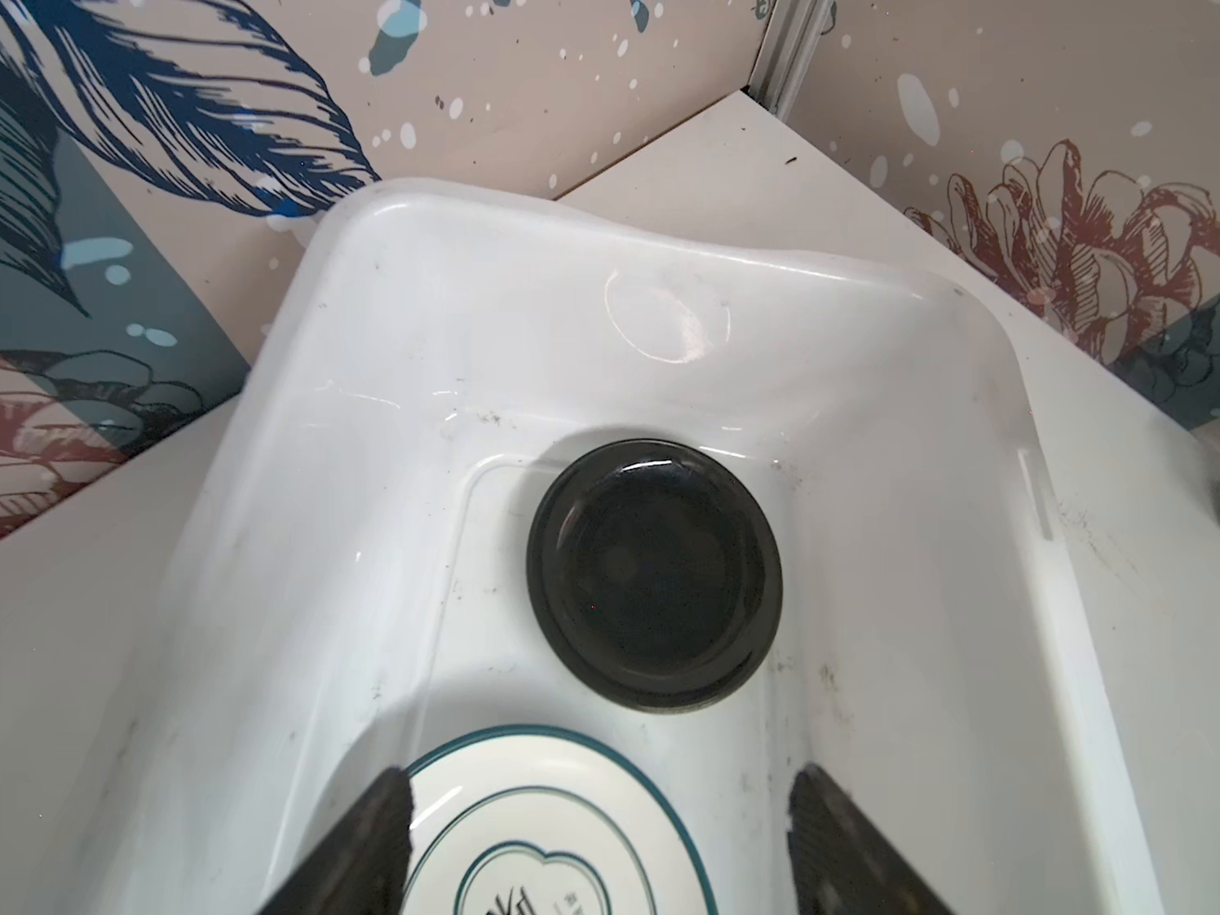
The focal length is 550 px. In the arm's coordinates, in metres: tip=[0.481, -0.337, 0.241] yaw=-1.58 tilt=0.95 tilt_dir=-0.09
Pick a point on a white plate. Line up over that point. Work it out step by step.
White plate: pixel (548, 865)
Going straight down, the gripper lands at: (549, 790)
Offset right in the image ~ 0.000 m
Offset up in the image ~ -0.029 m
Image right, in the arm's axes = (cos(yaw), sin(yaw)) = (cos(-1.58), sin(-1.58)) = (-0.009, -1.000)
Image up, in the arm's axes = (-sin(yaw), cos(yaw)) = (1.000, -0.009)
Move = offset right * image right + offset up * image up = 0.000 * (-0.009, -1.000) + (-0.029) * (1.000, -0.009) = (-0.029, 0.000) m
Goal = tip + move = (0.481, -0.337) + (-0.029, 0.000) = (0.452, -0.337) m
Distance to move = sqrt((-0.029)**2 + 0.000**2) = 0.029 m
Lined up before the move (within 0.02 m)? 0.029 >= 0.02, so no
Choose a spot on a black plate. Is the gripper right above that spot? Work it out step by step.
Black plate: pixel (652, 575)
Going straight down, the gripper lands at: (549, 790)
Offset right in the image ~ 0.059 m
Offset up in the image ~ 0.106 m
Image right, in the arm's axes = (cos(yaw), sin(yaw)) = (cos(-1.58), sin(-1.58)) = (-0.009, -1.000)
Image up, in the arm's axes = (-sin(yaw), cos(yaw)) = (1.000, -0.009)
Move = offset right * image right + offset up * image up = 0.059 * (-0.009, -1.000) + 0.106 * (1.000, -0.009) = (0.105, -0.060) m
Goal = tip + move = (0.481, -0.337) + (0.105, -0.060) = (0.586, -0.397) m
Distance to move = sqrt(0.105**2 + (-0.060)**2) = 0.121 m
Lined up (within 0.02 m)? 0.121 >= 0.02, so no
